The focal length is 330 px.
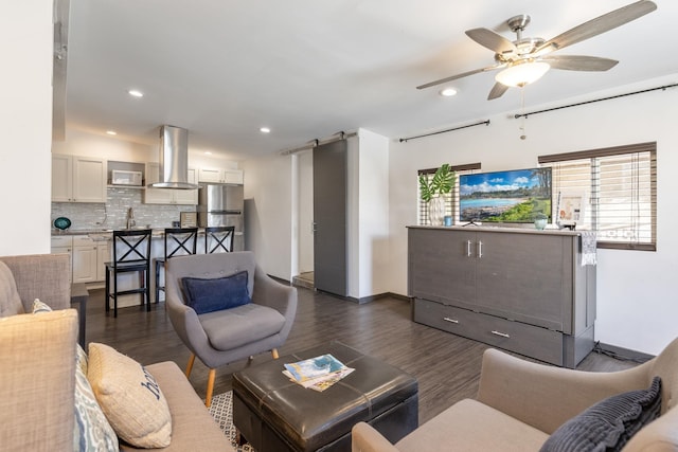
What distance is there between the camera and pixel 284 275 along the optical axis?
246 inches

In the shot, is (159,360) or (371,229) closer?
(159,360)

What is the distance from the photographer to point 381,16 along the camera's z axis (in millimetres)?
2029

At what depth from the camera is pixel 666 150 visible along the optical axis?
8.92 feet

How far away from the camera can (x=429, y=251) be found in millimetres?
3637

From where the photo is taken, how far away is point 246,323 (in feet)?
7.60

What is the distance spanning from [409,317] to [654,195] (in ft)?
8.53

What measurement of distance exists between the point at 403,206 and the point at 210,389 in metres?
3.45

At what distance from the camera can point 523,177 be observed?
3316mm

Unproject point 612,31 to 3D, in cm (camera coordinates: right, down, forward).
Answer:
(179, -128, 214)

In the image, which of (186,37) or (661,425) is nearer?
(661,425)

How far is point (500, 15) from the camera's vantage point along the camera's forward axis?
2.00 metres

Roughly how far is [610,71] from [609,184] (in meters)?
1.01

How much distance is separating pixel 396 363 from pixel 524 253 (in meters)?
1.49

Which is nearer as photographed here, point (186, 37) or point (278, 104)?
point (186, 37)

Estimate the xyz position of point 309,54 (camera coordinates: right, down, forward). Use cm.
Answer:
(-22, -132, 251)

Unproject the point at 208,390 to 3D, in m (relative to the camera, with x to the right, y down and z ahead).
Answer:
(-0.84, 1.06, 2.11)

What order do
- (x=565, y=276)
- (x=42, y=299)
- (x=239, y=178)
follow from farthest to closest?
(x=239, y=178)
(x=565, y=276)
(x=42, y=299)

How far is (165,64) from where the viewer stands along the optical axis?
2736 millimetres

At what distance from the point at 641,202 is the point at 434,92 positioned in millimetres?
2075

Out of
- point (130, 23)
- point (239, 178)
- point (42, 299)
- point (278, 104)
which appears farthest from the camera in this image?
point (239, 178)

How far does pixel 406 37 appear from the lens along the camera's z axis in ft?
7.38

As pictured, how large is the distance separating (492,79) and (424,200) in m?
1.58
